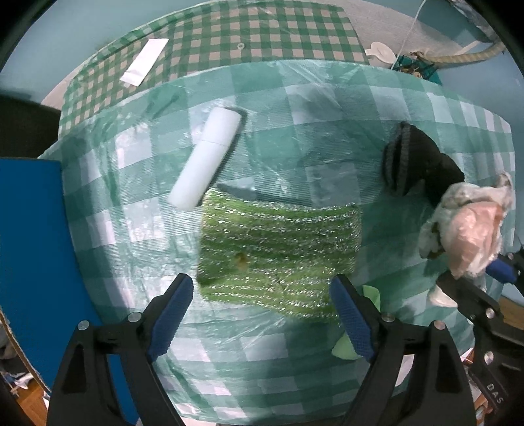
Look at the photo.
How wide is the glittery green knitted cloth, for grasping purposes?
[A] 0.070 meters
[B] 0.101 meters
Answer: A
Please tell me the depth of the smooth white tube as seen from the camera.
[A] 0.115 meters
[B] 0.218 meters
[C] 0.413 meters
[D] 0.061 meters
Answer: A
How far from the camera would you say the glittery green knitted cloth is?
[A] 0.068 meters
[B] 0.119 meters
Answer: B
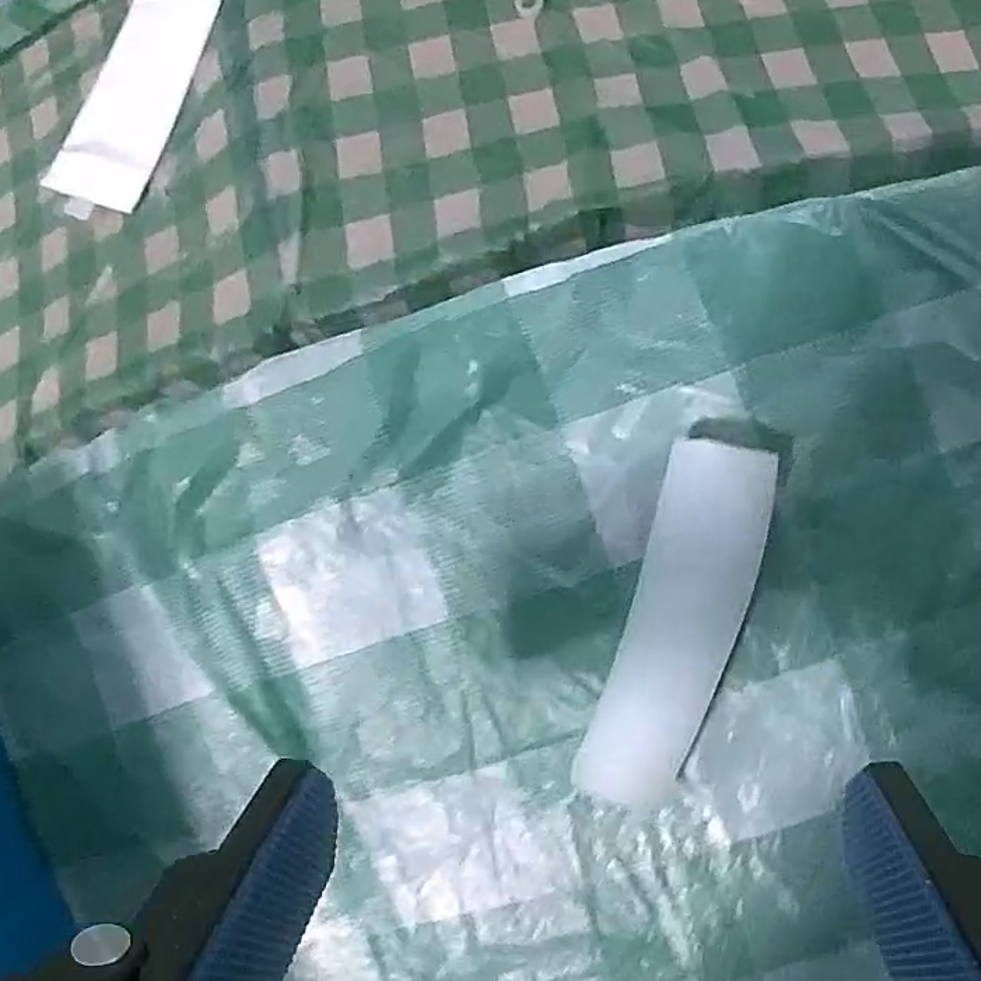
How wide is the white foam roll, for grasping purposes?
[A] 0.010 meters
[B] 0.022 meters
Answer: B
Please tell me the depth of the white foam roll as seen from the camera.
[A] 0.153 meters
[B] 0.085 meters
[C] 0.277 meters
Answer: A
